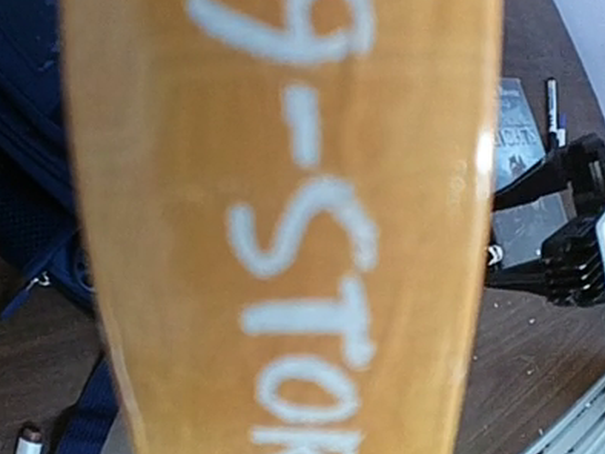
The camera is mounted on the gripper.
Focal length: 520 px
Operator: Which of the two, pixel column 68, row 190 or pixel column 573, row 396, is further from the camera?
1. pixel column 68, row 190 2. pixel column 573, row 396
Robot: 2
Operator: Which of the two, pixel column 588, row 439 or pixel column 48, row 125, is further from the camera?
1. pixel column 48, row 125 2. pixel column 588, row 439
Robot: 2
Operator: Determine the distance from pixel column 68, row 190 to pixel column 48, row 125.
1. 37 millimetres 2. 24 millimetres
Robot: 1
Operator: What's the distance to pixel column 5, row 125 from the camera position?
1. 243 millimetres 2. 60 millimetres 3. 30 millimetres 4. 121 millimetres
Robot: 1
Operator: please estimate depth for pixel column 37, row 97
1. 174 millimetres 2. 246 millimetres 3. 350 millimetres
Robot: 2
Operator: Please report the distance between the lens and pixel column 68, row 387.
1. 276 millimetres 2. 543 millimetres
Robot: 1
